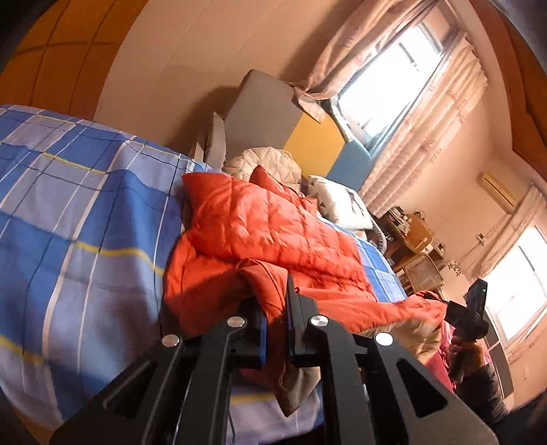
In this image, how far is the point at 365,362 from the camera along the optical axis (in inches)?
2.47

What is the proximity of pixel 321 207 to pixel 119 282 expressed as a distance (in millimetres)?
1003

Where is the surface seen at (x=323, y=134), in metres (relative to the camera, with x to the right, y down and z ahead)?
(0.312, -0.590, 1.206)

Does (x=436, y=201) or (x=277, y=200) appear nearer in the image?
(x=277, y=200)

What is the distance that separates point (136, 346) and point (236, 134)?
1062mm

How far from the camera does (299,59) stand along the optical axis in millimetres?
1053

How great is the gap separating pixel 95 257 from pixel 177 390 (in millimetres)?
213

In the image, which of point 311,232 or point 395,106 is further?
point 395,106

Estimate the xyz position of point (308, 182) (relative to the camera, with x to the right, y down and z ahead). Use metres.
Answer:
(0.193, -0.255, 1.144)

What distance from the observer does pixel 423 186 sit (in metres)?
2.019

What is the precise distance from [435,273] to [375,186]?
0.940 m

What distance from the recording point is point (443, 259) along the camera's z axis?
2371 mm

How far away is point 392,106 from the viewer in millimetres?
1364

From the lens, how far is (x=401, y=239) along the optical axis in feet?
6.114

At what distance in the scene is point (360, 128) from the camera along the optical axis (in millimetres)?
1554

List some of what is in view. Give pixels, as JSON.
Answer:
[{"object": "blue plaid bed", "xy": [68, 212]}]

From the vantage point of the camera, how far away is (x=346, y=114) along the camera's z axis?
55.83 inches

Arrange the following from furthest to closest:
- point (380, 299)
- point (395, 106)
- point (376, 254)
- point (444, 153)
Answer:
point (444, 153)
point (395, 106)
point (376, 254)
point (380, 299)
